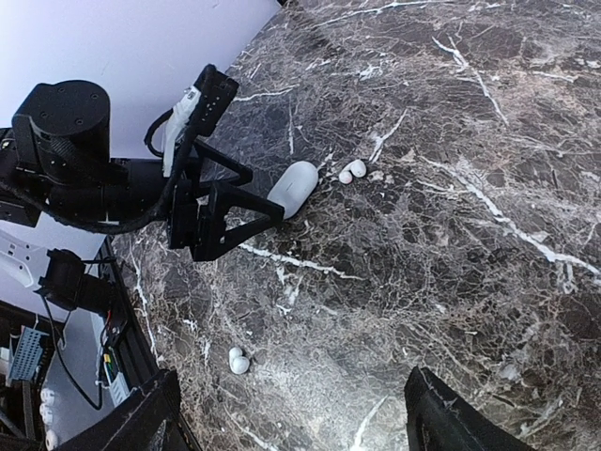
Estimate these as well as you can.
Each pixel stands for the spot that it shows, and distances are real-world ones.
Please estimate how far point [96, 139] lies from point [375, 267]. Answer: 0.229 meters.
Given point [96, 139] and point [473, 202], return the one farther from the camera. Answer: Point [473, 202].
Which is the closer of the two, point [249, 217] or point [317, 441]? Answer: Point [317, 441].
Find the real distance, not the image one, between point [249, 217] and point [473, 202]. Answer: 0.245 meters.
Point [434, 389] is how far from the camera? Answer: 0.076 meters.
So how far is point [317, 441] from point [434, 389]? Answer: 0.189 meters.
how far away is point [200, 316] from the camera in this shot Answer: 0.358 meters.
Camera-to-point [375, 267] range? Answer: 0.255 meters.
